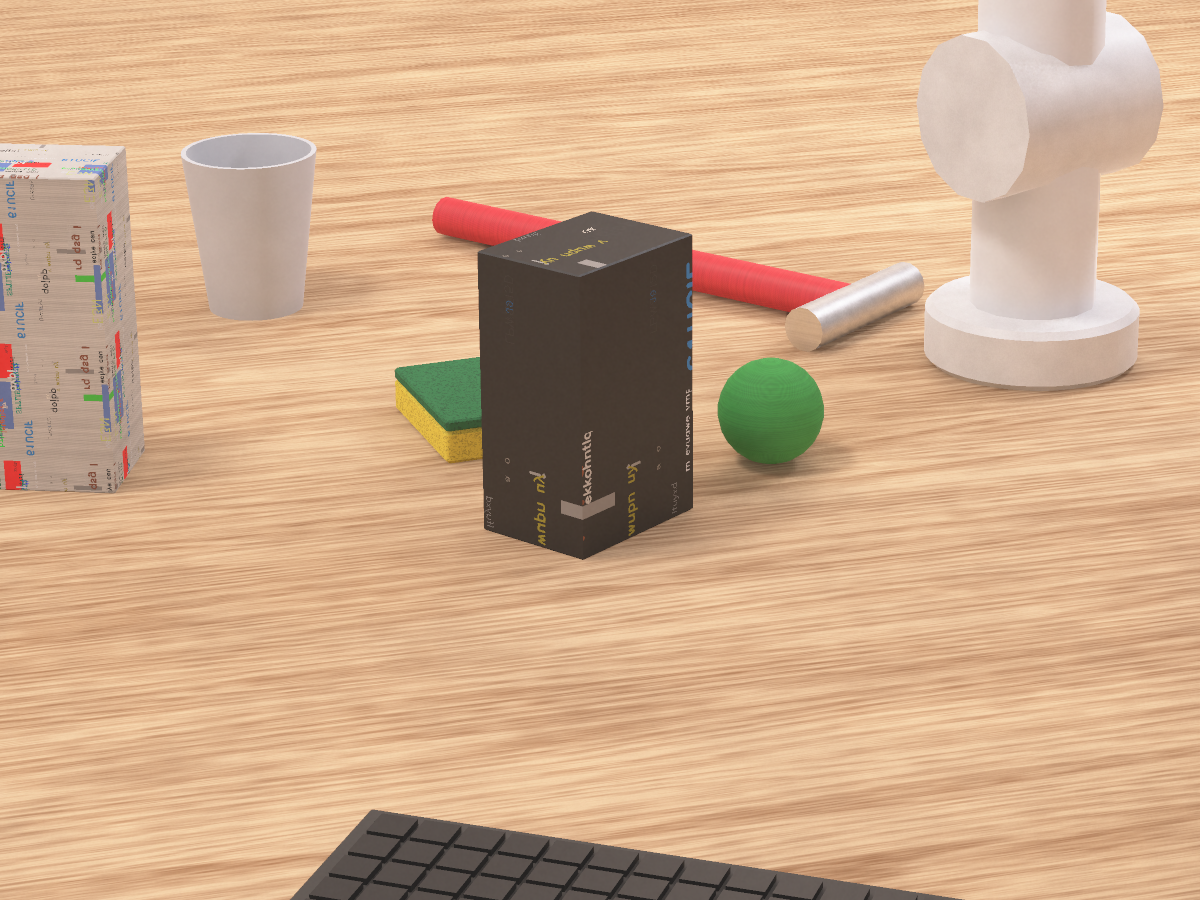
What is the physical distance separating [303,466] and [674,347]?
23.2 centimetres

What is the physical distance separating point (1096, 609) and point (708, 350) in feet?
1.39

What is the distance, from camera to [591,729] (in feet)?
4.79

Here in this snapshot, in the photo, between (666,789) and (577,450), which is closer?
(666,789)

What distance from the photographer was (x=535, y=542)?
166.1cm

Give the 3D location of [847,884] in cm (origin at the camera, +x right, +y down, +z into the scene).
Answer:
(9.7, 17.0, 128.9)

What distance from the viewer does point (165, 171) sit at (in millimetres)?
2316

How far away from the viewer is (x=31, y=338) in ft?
5.61

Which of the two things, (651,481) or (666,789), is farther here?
(651,481)

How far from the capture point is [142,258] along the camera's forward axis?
6.972ft

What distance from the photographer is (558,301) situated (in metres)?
1.60

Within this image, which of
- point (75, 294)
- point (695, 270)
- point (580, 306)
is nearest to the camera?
point (580, 306)

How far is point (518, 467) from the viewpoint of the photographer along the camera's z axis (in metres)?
1.65

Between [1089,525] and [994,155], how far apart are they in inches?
10.08

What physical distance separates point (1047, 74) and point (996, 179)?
0.213 ft

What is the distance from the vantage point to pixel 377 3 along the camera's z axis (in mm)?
2798

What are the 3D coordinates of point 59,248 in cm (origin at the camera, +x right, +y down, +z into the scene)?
(-27.7, -10.3, 169.1)
